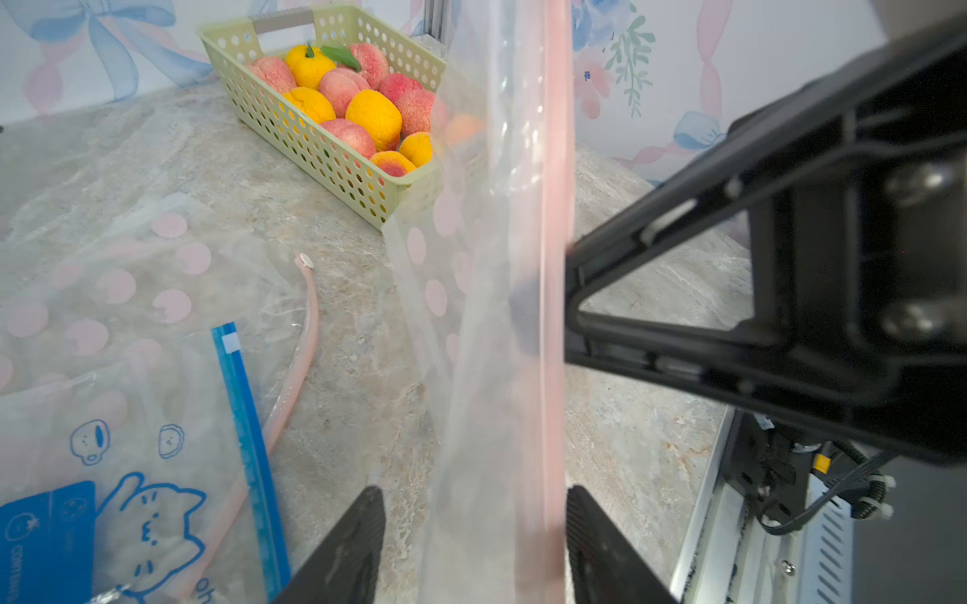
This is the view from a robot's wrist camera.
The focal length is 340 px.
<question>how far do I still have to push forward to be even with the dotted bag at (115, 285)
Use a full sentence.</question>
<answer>The forward distance from the fingertips along the gripper's pointing direction to the dotted bag at (115, 285) is 7.6 inches.</answer>
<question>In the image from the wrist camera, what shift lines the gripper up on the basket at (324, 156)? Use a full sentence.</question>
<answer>Centering the claw on the basket at (324, 156) means moving it 6.1 inches left and 2.4 inches up.</answer>
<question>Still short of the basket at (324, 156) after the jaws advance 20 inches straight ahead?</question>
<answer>nope</answer>
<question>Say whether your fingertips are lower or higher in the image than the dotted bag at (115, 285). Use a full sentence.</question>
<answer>The fingertips are lower in the image.</answer>
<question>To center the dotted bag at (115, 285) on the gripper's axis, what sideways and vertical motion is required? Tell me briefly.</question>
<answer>Move 11.7 inches left and 0.9 inches down.</answer>
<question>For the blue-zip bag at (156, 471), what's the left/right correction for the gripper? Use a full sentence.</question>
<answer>To line the gripper up with the blue-zip bag at (156, 471), it needs to move 8.2 inches left.</answer>
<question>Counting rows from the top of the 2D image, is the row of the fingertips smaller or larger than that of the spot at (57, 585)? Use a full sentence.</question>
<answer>The row number is smaller for the fingertips.</answer>
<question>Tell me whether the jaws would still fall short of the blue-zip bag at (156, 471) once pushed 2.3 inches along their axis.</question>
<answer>yep</answer>
